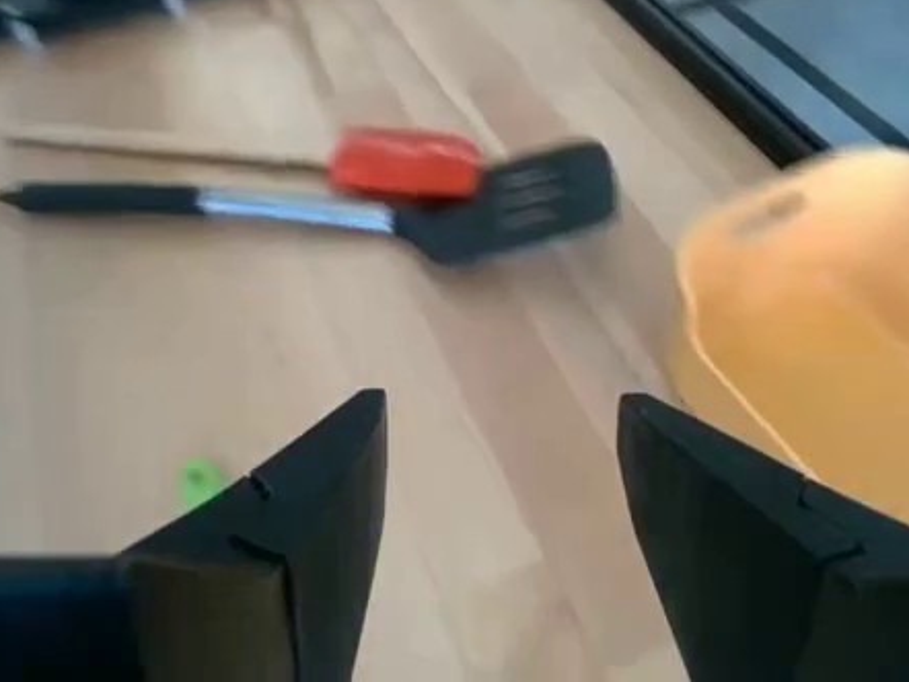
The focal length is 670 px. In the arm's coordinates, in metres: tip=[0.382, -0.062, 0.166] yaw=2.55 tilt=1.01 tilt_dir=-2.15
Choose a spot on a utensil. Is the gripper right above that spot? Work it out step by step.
Utensil: at (393, 165)
Spot straight below the gripper: (485, 643)
Error right in the picture ≈ -0.046 m
Error up in the picture ≈ 0.244 m
Picture right, in the arm's axes = (cos(yaw), sin(yaw)) = (cos(2.55), sin(2.55)) = (-0.830, 0.558)
Picture up, in the arm's axes = (-sin(yaw), cos(yaw)) = (-0.558, -0.830)
Move = error right × picture right + error up × picture up = -0.046 × (-0.830, 0.558) + 0.244 × (-0.558, -0.830) = (-0.098, -0.228) m
New position = tip + move = (0.382, -0.062) + (-0.098, -0.228) = (0.284, -0.290) m
Length of the move = √((-0.098)² + (-0.228)²) = 0.248 m
Lined up (within 0.02 m)? 0.248 ≥ 0.02, so no
